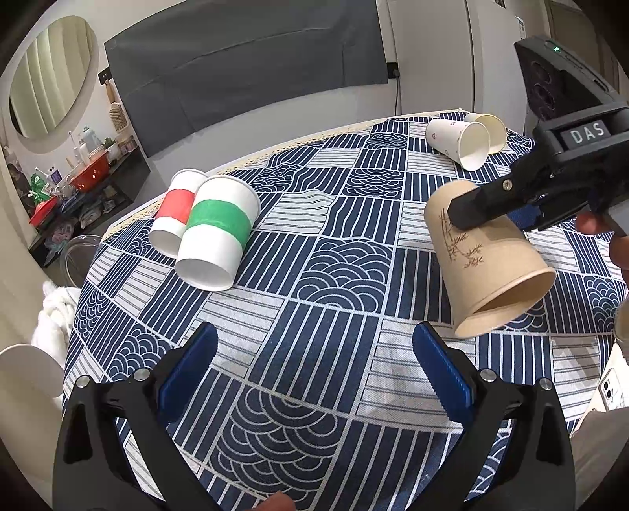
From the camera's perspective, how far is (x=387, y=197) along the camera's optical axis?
0.859ft

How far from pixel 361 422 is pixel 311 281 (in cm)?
11.7

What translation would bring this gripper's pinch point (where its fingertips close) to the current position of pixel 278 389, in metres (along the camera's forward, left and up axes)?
(0.010, 0.023, -0.053)

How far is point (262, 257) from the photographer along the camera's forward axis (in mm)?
229

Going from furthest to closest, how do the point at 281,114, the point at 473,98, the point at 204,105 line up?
the point at 281,114 → the point at 204,105 → the point at 473,98

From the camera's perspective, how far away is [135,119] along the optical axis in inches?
25.82

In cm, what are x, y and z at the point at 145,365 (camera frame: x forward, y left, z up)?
(16.0, 15.0, -9.8)

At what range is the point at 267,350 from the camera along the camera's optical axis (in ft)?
0.529

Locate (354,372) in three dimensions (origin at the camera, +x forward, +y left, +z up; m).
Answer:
(0.141, -0.026, -0.074)

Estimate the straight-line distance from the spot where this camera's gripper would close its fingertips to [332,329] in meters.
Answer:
0.042

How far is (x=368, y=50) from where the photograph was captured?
79.0cm

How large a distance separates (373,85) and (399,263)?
3.665 feet

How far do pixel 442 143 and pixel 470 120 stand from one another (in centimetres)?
13.0

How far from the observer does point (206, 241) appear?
6.97 inches

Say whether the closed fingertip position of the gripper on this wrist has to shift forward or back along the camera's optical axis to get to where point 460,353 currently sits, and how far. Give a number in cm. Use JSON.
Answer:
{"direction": "back", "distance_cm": 5.2}

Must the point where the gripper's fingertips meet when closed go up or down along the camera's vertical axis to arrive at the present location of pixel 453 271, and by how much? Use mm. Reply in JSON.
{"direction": "up", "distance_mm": 26}

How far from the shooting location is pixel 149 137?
0.737 m

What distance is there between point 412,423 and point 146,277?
301 mm

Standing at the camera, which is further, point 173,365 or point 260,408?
point 260,408

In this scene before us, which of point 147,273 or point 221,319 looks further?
point 147,273

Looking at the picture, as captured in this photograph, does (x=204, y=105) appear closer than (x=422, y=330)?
No

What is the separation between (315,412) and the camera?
12.6 cm

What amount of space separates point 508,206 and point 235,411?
0.200m

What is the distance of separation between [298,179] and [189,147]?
80.5cm

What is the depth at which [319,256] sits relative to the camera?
217 mm

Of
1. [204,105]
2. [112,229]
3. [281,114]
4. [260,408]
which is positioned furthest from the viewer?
[281,114]

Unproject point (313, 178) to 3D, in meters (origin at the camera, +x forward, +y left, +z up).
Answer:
(0.320, 0.000, 0.106)
